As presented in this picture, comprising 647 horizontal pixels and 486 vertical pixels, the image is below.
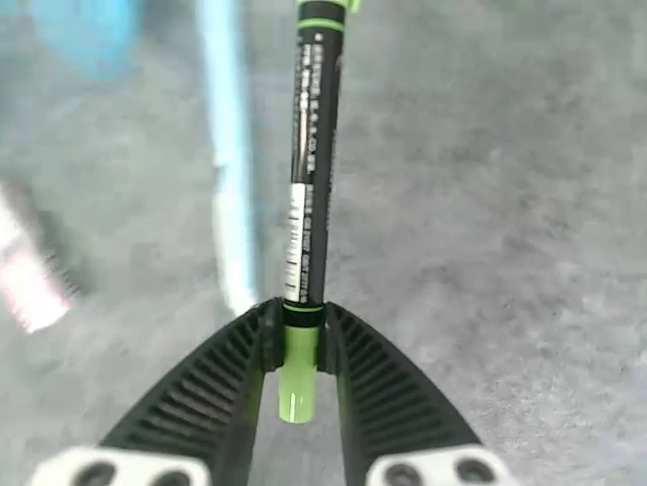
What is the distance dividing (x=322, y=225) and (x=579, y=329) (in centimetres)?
15.7

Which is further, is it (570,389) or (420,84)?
(570,389)

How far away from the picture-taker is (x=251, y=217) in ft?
0.65

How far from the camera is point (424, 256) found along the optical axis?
20.2 cm

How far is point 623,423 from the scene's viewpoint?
227mm

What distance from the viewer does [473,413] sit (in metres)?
0.22

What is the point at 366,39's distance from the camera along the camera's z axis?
17.8cm

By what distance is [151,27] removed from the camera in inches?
6.95

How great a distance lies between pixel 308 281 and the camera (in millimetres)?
123

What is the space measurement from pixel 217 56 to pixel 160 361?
0.454 ft

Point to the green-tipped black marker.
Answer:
(312, 181)

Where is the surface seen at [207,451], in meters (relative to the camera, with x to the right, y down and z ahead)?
(-0.019, 0.037, 0.080)

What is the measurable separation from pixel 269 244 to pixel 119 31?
0.10 metres

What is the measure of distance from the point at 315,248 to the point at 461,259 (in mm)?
104

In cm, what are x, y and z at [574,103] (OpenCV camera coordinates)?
(10.3, -5.4, 18.5)

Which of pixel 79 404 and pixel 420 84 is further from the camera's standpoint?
pixel 79 404

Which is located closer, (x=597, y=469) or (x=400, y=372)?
(x=400, y=372)

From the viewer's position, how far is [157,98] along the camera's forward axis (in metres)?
0.18
